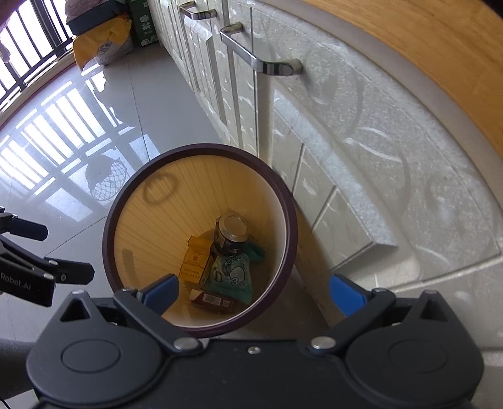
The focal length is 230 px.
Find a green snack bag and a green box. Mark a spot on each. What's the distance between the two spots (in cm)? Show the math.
Green snack bag: pixel (229, 278), depth ≈ 43.4 cm
Green box: pixel (149, 36), depth ≈ 89.3 cm
Offset in the image plane ≈ 123.9 cm
Depth offset = 89.3 - 43.4 = 45.9 cm
Straight-line distance = √(offset in the image plane² + depth offset²) = √(123.9² + 45.9²) = 132.1 cm
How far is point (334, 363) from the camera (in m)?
0.048
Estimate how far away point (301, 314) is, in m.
0.457
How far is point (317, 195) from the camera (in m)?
0.214
